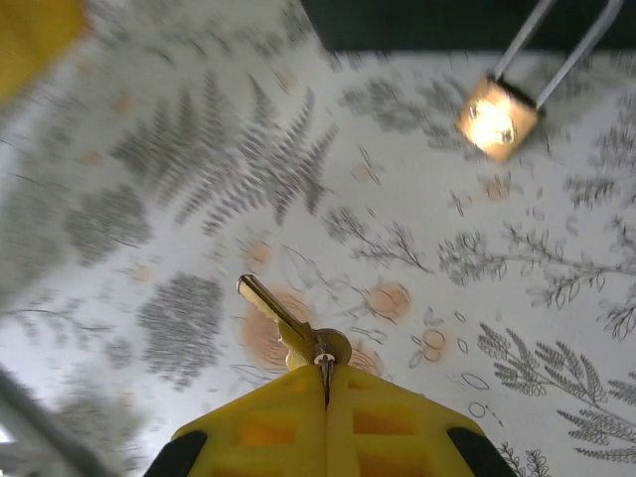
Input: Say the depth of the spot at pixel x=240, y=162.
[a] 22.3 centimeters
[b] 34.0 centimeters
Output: a
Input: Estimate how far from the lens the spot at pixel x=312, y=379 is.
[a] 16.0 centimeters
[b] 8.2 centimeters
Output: b
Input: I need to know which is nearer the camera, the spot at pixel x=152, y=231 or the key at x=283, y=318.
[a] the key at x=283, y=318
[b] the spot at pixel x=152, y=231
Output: a
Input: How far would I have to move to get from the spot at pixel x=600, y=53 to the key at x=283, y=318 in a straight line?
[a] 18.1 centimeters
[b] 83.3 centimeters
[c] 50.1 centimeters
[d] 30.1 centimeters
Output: a
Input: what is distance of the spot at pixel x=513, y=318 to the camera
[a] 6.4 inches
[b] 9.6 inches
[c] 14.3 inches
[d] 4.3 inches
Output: a
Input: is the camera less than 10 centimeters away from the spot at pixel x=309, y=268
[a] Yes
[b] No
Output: b
